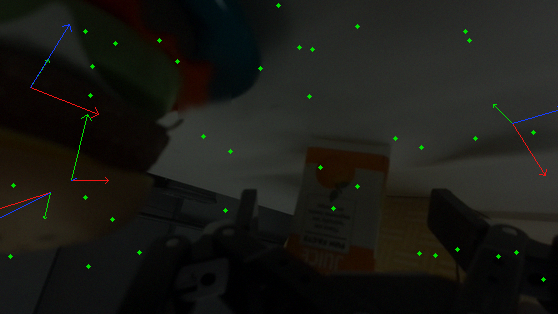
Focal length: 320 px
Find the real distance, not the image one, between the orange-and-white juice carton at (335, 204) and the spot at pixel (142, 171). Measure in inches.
3.6 in

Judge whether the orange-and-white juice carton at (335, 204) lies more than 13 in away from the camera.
no

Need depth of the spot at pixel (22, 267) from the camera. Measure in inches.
76.2 in

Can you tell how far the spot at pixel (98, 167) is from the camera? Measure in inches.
2.4 in

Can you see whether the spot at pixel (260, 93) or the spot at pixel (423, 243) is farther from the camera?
the spot at pixel (423, 243)

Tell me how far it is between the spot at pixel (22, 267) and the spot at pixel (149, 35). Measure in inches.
99.0 in

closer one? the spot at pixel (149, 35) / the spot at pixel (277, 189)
the spot at pixel (149, 35)

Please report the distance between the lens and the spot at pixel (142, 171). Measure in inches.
3.0 in

